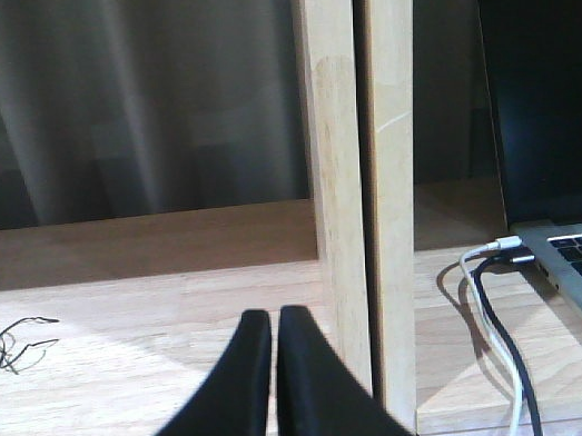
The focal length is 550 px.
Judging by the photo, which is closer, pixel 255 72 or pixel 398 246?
pixel 398 246

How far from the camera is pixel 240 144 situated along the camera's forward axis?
0.635 m

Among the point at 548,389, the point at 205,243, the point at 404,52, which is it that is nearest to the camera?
the point at 404,52

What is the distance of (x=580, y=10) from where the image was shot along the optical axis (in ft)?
1.511

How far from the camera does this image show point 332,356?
0.310ft

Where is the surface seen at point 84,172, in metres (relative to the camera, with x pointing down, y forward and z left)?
(-0.052, 0.634, 0.240)

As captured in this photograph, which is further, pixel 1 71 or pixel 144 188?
pixel 144 188

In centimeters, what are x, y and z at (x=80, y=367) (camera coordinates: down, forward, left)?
(10.2, 37.4, 14.3)

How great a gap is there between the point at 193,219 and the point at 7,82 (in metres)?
0.248

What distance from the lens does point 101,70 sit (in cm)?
58.7

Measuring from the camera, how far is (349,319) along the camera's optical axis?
0.916 feet

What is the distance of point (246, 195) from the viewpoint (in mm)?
657

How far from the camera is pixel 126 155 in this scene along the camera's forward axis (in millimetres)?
630

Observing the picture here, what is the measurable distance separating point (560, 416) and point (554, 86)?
272 mm

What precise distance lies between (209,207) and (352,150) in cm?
43.7

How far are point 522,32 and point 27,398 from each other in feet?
1.517

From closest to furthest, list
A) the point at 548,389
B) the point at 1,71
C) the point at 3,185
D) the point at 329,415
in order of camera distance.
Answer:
the point at 329,415 → the point at 548,389 → the point at 1,71 → the point at 3,185

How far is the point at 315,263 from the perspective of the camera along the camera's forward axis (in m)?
0.469

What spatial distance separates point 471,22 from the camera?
22.25 inches

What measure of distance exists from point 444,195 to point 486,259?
0.492 ft

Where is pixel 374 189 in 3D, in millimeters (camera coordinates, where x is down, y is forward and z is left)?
(-13, 254, -38)

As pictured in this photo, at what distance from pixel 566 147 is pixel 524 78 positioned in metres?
0.067
